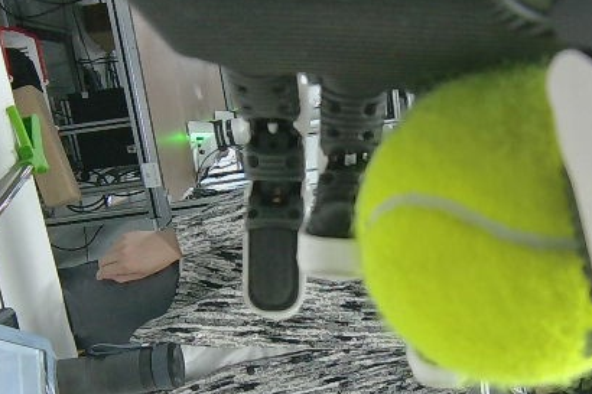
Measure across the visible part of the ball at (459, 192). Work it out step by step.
Actual size ≈ 5.2 cm
Edge pixels: (438, 87), (499, 385)
Size in pixels = √((499 - 438)² + (385 - 87)²) = 304 px
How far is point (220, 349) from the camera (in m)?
1.039
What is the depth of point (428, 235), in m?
0.104
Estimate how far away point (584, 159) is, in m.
0.075
